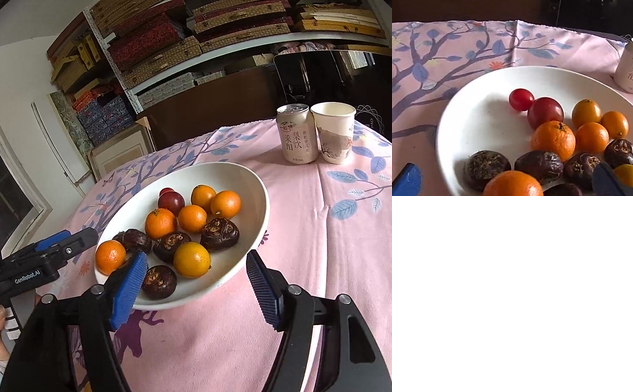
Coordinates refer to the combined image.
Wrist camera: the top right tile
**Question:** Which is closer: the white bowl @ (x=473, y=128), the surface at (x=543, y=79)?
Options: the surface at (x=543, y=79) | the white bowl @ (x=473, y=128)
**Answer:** the white bowl @ (x=473, y=128)

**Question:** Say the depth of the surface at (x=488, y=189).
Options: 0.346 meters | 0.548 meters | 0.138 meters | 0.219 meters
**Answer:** 0.138 meters

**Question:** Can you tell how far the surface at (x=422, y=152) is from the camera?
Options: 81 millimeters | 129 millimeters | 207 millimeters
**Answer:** 207 millimeters

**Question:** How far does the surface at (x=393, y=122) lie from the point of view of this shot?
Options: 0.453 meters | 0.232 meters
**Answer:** 0.232 meters

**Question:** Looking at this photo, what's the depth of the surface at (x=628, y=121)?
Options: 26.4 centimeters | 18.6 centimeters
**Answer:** 26.4 centimeters

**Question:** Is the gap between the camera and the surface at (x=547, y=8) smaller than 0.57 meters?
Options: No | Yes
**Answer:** No

